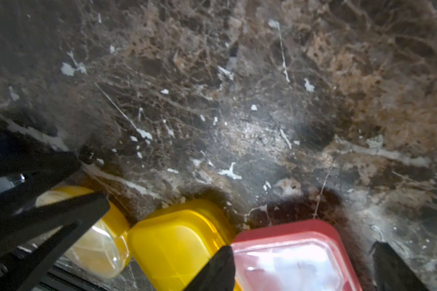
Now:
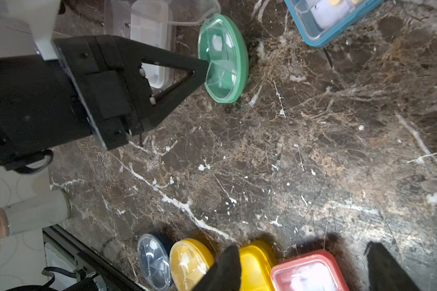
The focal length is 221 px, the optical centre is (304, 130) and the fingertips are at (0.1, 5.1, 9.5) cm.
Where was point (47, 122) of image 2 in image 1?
out of view
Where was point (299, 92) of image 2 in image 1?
out of view
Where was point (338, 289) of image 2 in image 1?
[343, 279]
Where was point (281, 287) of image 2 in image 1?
[244, 272]
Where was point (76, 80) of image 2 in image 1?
out of view
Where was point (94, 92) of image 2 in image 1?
out of view
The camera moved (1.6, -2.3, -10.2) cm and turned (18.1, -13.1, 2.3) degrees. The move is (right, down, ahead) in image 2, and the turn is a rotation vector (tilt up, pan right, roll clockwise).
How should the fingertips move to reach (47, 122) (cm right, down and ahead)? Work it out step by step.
Match in image 1: out of view, so can't triangulate
Depth ≈ 13.4 cm
Right of the camera = (x − centre x) × depth / focal length = (47 − 304) × 13.4 / 221 = -15.6 cm
Down from the camera = (y − centre y) × depth / focal length = (122 − 130) × 13.4 / 221 = -0.5 cm
Offset = (right, down, depth) − fingertips = (-15.6, -0.5, 13.4) − (0.1, 5.1, 9.5) = (-15.7, -5.6, 3.9) cm
Would closing now pinch that exact spot? no
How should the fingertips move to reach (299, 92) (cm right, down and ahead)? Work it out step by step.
Match in image 1: out of view, so can't triangulate
Depth ≈ 19.5 cm
Right of the camera ≈ -0.4 cm
Down from the camera ≈ -3.2 cm
Offset = (right, down, depth) − fingertips = (-0.4, -3.2, 19.5) − (0.1, 5.1, 9.5) = (-0.5, -8.3, 10.0) cm
Would closing now pinch that exact spot? no
